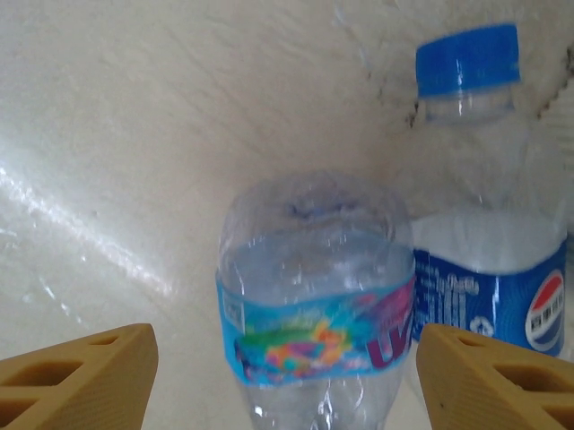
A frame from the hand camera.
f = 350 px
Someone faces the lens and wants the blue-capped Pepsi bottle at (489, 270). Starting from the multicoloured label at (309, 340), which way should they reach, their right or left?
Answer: Left.
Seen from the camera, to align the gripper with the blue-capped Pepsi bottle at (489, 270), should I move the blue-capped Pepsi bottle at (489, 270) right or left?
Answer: Left.
